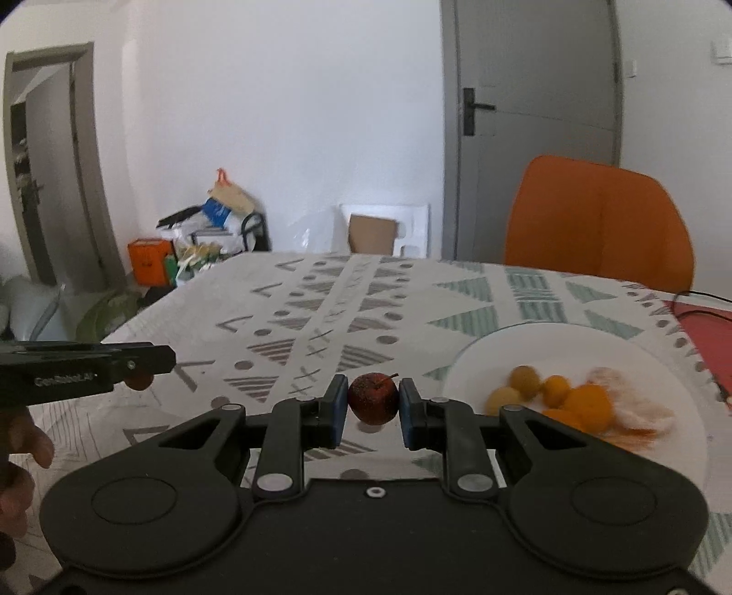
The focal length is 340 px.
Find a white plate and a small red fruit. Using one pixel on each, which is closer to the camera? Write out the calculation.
White plate: at (567, 350), depth ≈ 25.7 cm
Small red fruit: at (372, 393), depth ≈ 12.1 cm
Compare the depths: 12.1 < 25.7
Closer: small red fruit
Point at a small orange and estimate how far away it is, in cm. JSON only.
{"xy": [588, 401], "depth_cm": 19.6}
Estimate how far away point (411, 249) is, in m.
1.734
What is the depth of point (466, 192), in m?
1.555
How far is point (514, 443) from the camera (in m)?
0.073
